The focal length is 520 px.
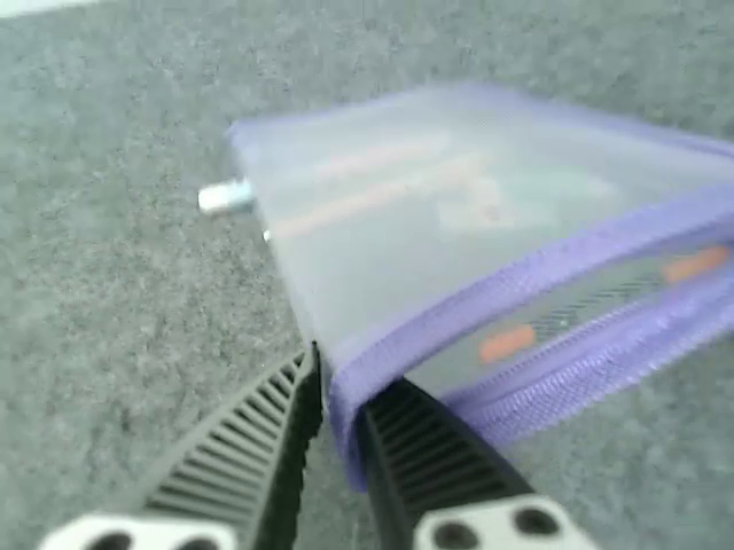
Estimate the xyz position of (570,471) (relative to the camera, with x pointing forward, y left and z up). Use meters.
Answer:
(0.212, -0.084, -0.080)

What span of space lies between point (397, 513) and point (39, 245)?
0.254m

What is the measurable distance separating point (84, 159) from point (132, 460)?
0.575ft

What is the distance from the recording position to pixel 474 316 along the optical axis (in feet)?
0.337

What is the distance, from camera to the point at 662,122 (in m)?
0.326

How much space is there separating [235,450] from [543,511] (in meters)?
0.052

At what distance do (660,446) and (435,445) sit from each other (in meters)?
0.173

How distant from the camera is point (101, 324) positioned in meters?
0.239

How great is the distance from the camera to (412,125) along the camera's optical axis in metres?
0.288

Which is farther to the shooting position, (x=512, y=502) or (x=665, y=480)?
(x=665, y=480)

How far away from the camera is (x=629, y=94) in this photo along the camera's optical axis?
339mm

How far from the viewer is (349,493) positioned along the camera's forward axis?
0.204 m

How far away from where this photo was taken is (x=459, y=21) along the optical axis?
37.8 centimetres

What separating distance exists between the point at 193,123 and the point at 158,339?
0.143 metres

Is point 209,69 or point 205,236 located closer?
point 205,236

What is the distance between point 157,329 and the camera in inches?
9.39

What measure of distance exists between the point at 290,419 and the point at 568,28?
38.2 centimetres

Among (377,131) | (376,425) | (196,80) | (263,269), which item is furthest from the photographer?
(196,80)

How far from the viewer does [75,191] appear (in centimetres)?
28.0

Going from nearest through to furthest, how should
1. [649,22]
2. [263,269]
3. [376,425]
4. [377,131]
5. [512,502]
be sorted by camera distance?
1. [512,502]
2. [376,425]
3. [263,269]
4. [377,131]
5. [649,22]

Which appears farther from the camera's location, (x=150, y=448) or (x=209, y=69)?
(x=209, y=69)

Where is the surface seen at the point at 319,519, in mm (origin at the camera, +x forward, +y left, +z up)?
(199, 17, -94)

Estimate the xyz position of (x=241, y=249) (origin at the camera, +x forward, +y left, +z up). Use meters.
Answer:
(0.264, 0.063, 0.013)
